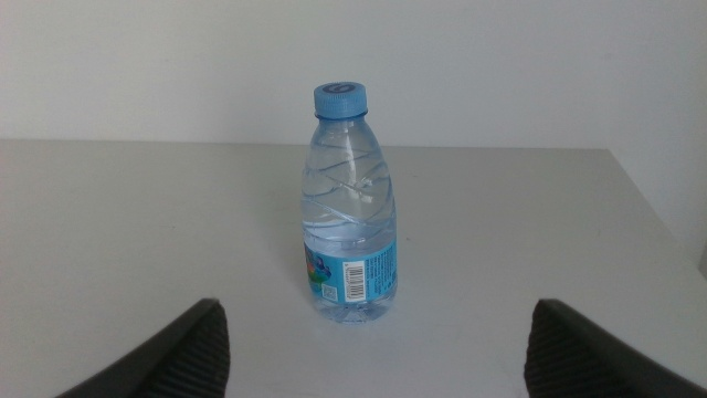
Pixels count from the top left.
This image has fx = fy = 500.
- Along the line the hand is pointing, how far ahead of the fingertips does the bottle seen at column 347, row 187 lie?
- It's 0.197 metres.
